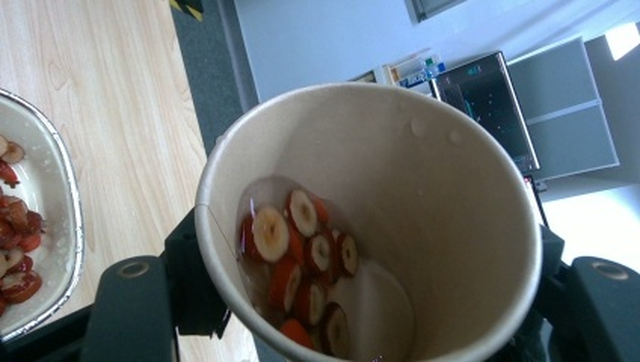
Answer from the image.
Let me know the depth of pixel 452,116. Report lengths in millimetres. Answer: 90 mm
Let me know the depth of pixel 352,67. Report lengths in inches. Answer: 57.5 in
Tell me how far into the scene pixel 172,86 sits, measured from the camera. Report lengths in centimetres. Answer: 48.2 cm
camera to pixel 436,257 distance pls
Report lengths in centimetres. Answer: 10.5 cm
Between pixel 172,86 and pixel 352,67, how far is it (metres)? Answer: 1.109 m
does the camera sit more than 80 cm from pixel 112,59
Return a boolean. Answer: false
